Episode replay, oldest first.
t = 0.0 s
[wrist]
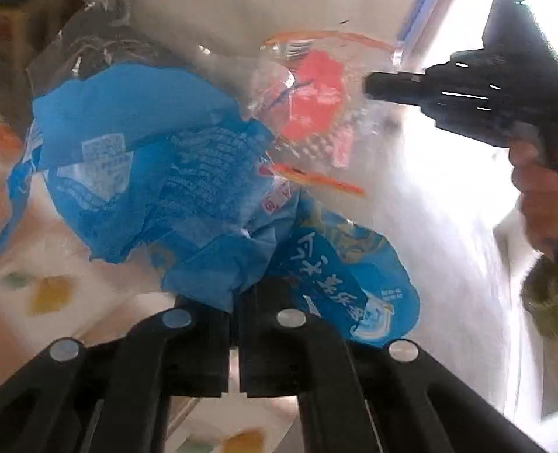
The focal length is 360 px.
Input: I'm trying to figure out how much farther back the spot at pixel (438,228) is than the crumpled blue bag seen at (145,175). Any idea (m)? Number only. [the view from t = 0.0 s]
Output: 1.468
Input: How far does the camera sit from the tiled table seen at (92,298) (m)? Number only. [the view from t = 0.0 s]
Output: 0.272
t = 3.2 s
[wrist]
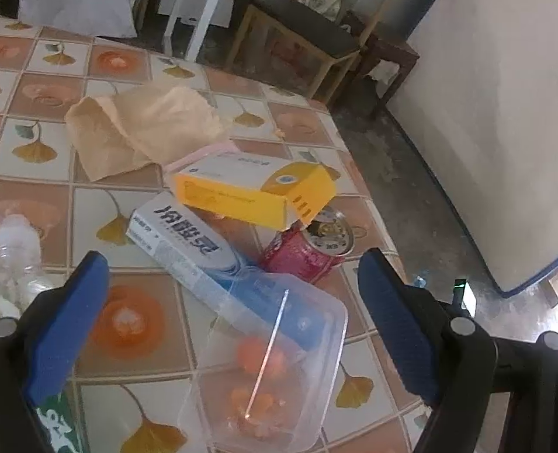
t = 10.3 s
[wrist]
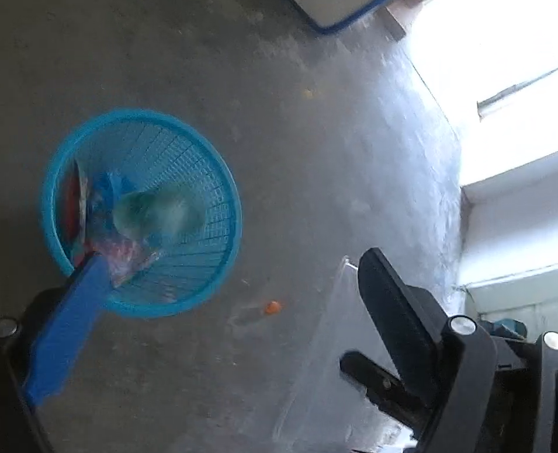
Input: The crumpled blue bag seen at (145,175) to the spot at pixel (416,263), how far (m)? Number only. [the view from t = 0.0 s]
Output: 1.390
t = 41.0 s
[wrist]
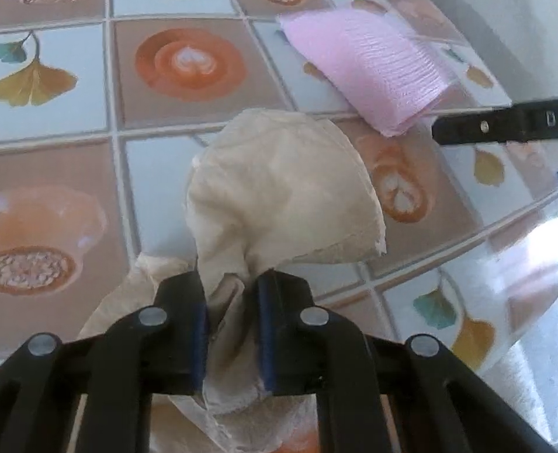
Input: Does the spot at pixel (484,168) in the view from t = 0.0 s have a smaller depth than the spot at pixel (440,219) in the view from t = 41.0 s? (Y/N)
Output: N
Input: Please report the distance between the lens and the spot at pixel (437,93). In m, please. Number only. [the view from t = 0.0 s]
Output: 0.208
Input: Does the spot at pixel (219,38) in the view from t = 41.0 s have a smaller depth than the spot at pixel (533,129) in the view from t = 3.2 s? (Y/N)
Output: Y
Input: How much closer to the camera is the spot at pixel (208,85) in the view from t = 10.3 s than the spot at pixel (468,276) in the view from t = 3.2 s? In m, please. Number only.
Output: 0.681
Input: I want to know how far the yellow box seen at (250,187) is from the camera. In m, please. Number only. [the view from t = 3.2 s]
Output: 0.286
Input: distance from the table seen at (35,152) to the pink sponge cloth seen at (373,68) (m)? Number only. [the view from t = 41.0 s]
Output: 0.219
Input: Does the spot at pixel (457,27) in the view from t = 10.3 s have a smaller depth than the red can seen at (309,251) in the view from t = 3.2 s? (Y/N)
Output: N
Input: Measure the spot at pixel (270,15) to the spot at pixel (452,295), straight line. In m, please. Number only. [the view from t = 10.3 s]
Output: 1.279
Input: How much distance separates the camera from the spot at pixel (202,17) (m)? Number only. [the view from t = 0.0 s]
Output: 1.418
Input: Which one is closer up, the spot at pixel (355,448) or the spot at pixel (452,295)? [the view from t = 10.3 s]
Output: spot at pixel (355,448)
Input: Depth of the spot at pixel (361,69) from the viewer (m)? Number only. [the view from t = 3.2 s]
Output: 1.512
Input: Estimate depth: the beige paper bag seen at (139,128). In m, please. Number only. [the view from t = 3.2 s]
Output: 0.398
